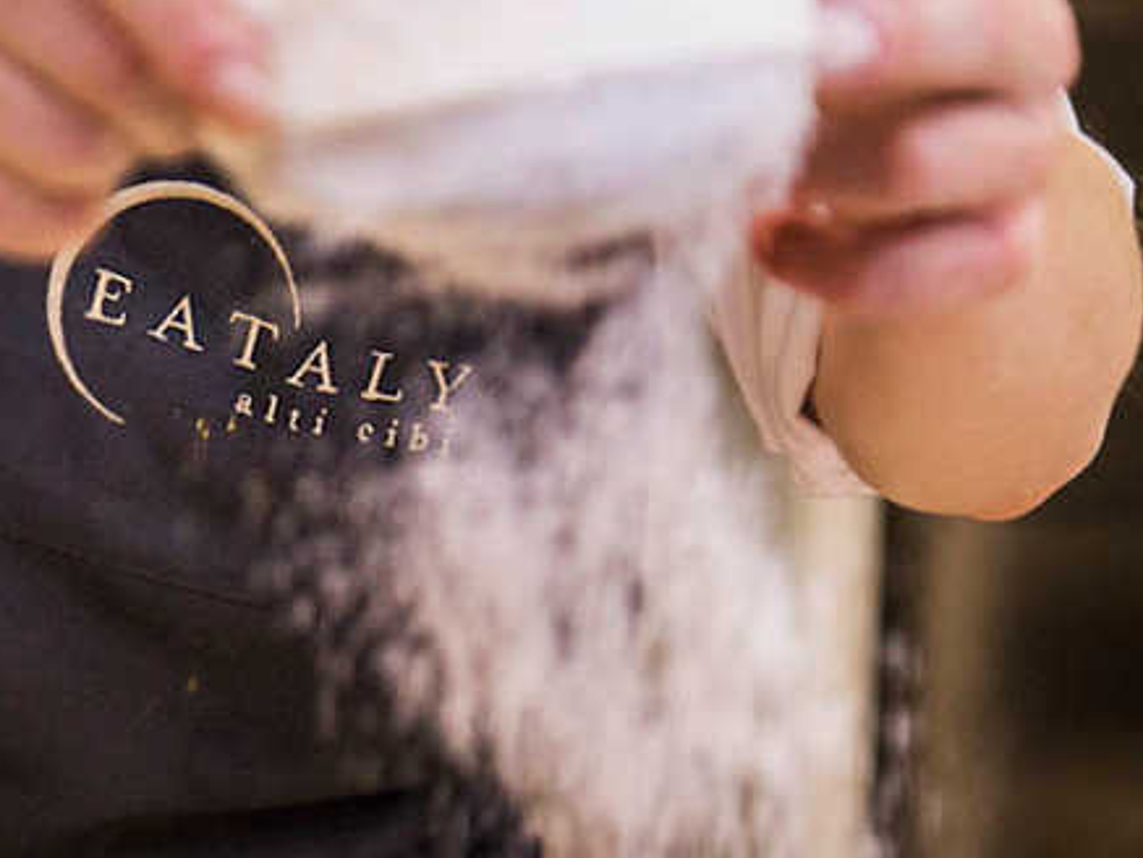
1. Estimate depth: the sifter at (x=542, y=79). I need it in cm. Digits only.
93.6
2. Between the sifter at (x=542, y=79) and the point at (x=864, y=278), how far is it (cm)? Digits only.
15.8
3. Can you measure the point at (x=762, y=35) to the point at (x=1031, y=325) (cm)? Digits only.
40.9
